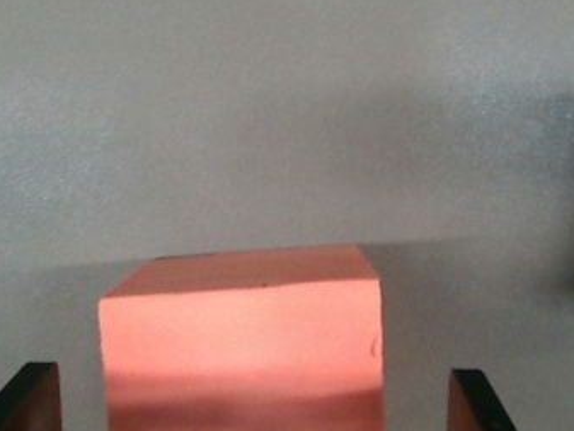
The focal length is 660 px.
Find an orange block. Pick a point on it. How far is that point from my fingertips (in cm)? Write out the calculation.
Where the fingertips would meet: pixel (255, 402), depth ≈ 16.4 cm
Orange block: pixel (241, 333), depth ≈ 14.9 cm
Forward = object depth − fingertip depth = 14.9 − 16.4 = -1.5 cm
Right of the fingertips ≈ -0.2 cm
Down from the fingertips ≈ -2.1 cm
Straight-line distance = √(forward² + right² + down²) = √((-1.5)² + (-0.2)² + (-2.1)²) = 2.6 cm
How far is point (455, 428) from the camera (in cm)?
14.8
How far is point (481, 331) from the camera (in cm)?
20.4
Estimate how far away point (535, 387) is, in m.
0.20
